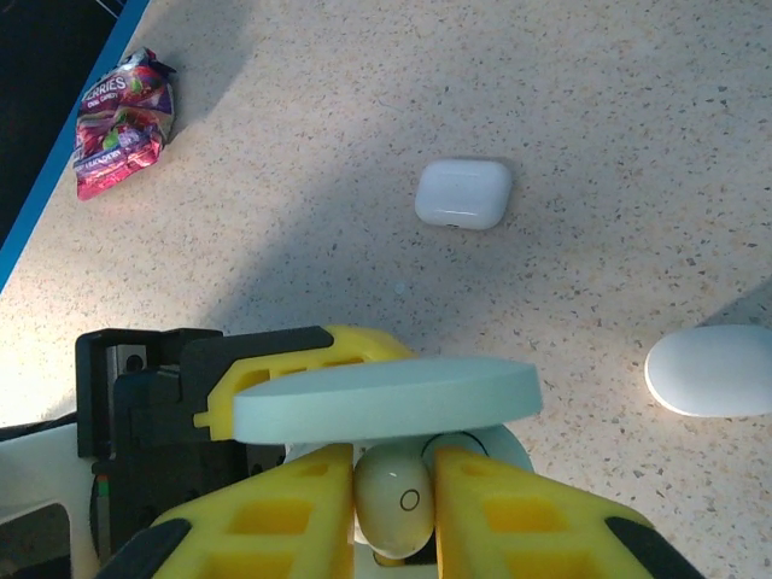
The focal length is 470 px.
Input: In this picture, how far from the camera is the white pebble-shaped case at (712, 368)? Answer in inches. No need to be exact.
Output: 8
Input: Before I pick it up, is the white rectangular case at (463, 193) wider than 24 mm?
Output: yes
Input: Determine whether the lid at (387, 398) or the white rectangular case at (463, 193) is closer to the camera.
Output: lid
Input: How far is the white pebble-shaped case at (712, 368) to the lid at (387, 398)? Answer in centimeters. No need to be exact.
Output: 20
